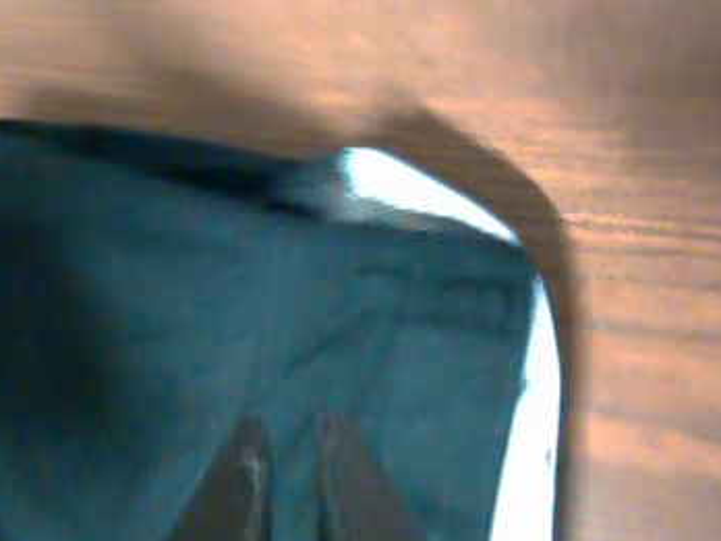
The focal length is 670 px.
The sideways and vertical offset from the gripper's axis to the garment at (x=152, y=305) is 2.4 inches to the left and 3.3 inches down.
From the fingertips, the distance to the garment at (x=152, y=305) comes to 8.1 inches.
